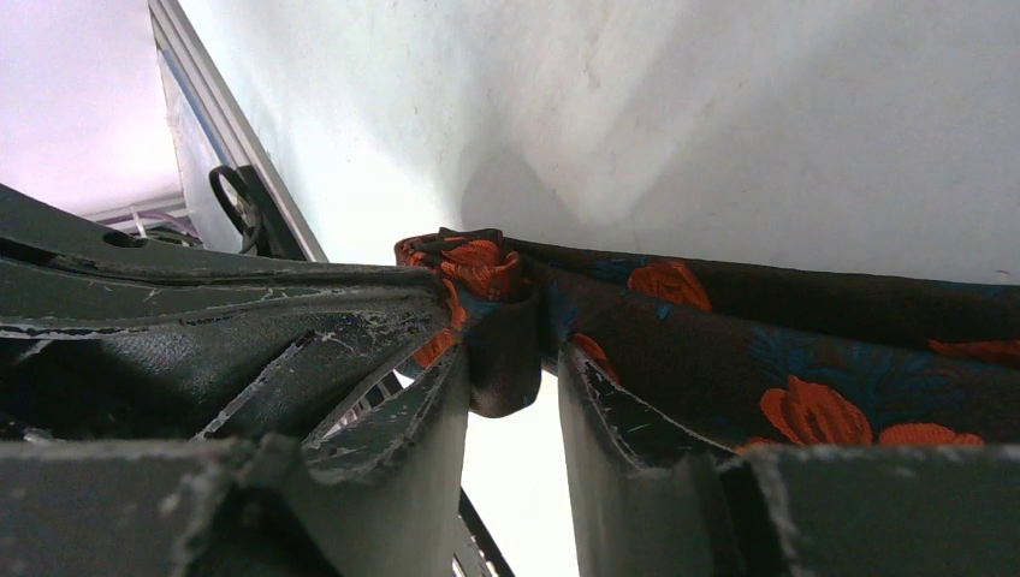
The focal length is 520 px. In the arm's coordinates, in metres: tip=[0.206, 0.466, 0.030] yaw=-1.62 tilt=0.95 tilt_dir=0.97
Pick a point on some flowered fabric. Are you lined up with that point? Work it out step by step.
Flowered fabric: pixel (777, 355)
Going straight down, the gripper lands at: (511, 351)
Gap right in the image ≈ 0.068 m
Gap up in the image ≈ 0.029 m
Image right, in the arm's axes = (cos(yaw), sin(yaw)) = (cos(-1.62), sin(-1.62)) = (-0.049, -0.999)
Image up, in the arm's axes = (-sin(yaw), cos(yaw)) = (0.999, -0.049)
Move = gap right * image right + gap up * image up = 0.068 * (-0.049, -0.999) + 0.029 * (0.999, -0.049) = (0.026, -0.069) m
Target = tip + move = (0.206, 0.466) + (0.026, -0.069) = (0.232, 0.397) m
Distance to move = sqrt(0.026^2 + (-0.069)^2) = 0.074 m
Lined up (within 0.02 m)? 0.074 >= 0.02, so no
